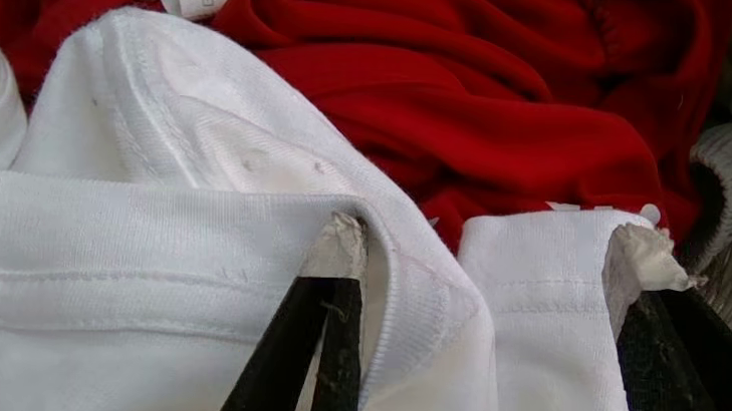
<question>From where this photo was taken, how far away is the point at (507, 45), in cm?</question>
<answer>about 19 centimetres</answer>
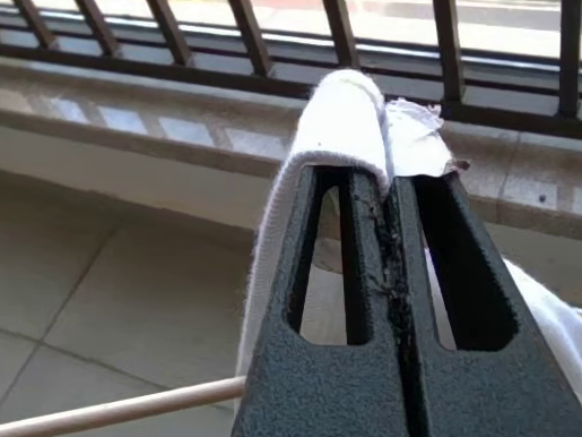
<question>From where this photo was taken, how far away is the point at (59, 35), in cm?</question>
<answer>about 106 centimetres</answer>
